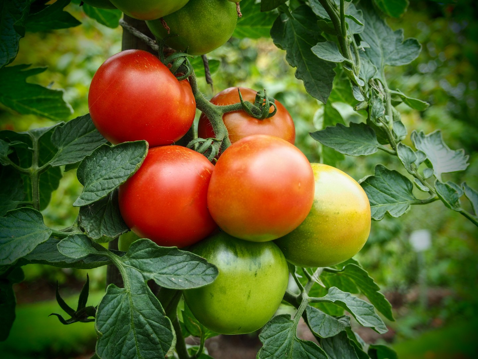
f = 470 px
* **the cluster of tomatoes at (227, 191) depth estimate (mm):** 293
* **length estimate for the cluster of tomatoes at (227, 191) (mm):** 199
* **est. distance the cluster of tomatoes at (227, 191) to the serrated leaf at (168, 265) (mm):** 58
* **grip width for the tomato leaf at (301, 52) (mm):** 36
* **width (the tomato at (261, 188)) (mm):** 68
